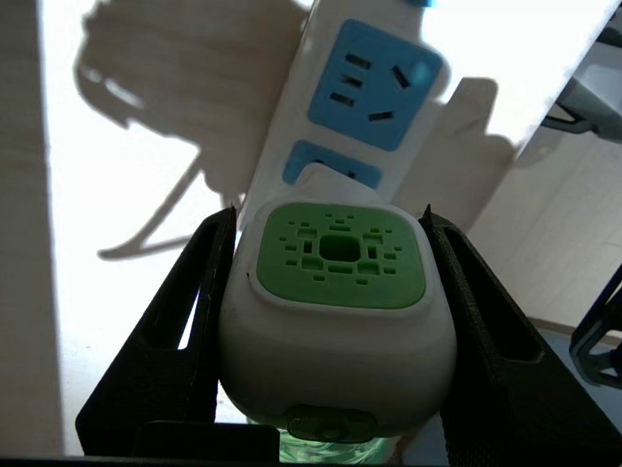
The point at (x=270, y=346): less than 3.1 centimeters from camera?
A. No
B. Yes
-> A
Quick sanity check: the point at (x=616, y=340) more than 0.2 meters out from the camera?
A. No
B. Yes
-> B
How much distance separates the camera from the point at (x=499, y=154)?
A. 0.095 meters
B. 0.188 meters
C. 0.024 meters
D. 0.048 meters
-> B
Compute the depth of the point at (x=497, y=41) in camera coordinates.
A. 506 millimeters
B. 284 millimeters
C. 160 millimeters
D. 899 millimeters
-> C
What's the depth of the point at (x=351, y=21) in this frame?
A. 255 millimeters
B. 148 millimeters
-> B
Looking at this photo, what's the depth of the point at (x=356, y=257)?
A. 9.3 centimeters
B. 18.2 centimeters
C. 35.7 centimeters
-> A
